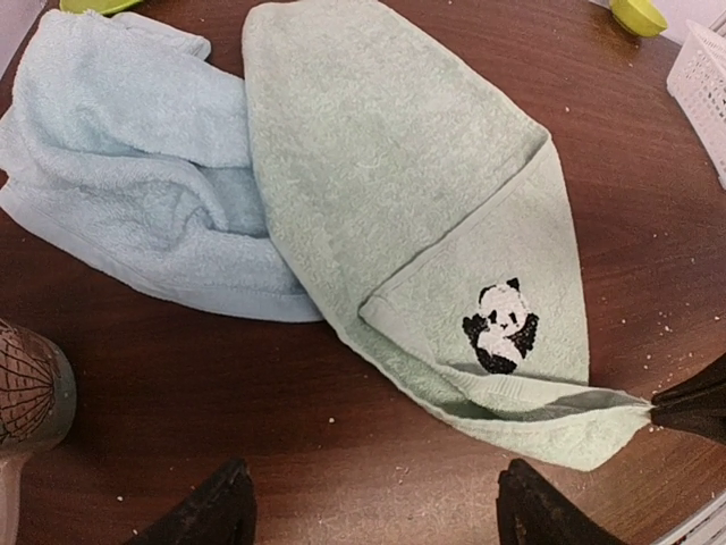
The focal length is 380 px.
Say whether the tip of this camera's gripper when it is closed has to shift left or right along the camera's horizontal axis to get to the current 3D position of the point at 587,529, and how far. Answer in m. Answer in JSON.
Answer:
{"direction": "right", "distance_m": 0.040}

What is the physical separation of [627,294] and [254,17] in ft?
1.283

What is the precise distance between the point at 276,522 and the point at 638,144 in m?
0.478

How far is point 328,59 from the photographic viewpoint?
27.5 cm

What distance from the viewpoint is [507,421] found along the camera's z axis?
0.204m

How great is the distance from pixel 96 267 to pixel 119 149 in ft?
0.256

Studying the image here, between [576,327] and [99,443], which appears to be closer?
[99,443]

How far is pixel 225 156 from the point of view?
0.225 metres

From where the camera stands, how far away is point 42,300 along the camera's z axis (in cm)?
18.9

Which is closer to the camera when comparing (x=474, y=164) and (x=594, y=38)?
(x=474, y=164)

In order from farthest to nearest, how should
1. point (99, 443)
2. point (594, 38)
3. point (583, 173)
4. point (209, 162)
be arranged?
point (594, 38)
point (583, 173)
point (209, 162)
point (99, 443)

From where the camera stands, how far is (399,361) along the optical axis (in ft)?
0.695

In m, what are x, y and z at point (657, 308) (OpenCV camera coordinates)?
(0.253, 0.022, 0.274)

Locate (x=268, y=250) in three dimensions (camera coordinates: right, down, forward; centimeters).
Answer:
(-5.8, -1.9, 20.7)

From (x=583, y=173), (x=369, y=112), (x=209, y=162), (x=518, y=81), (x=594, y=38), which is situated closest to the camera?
(x=209, y=162)

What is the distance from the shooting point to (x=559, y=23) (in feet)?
1.254

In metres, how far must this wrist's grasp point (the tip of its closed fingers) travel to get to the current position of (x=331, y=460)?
0.119

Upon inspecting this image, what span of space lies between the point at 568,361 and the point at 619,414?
51mm

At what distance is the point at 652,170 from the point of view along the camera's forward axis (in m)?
0.327

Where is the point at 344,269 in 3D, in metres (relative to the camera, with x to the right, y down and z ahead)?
(-0.017, -0.008, 0.221)

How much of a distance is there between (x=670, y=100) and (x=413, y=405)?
0.557m

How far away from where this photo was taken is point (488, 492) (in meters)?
0.208

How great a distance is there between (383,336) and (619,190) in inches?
10.73

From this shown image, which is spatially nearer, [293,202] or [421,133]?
[293,202]

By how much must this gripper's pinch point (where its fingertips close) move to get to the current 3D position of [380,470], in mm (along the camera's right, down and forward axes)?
(3, 55, 110)

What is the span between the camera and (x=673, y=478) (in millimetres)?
231

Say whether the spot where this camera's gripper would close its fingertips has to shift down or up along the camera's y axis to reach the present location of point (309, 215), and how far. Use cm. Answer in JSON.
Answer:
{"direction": "up", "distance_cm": 9.2}
